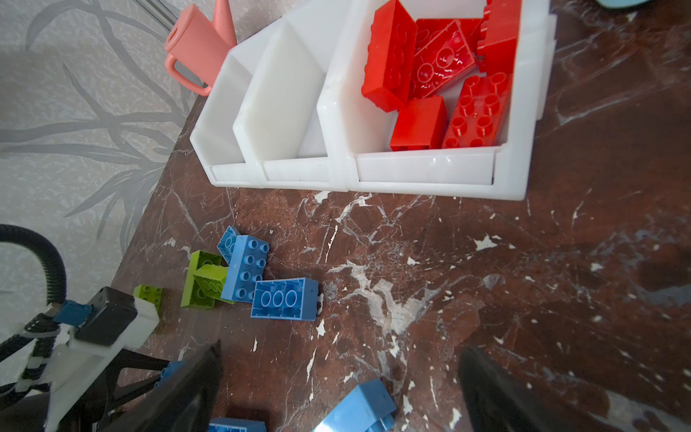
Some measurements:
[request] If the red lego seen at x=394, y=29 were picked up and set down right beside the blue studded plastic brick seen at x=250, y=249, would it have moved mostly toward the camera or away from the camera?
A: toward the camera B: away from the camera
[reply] B: away from the camera
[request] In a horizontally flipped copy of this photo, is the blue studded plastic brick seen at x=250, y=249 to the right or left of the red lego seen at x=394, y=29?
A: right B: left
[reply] A: right
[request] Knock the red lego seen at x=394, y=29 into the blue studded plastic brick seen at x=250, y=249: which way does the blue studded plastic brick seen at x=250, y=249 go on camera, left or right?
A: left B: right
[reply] A: left
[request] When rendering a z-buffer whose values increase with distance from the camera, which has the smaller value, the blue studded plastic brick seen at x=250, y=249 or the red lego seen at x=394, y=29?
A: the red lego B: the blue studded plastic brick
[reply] A: the red lego
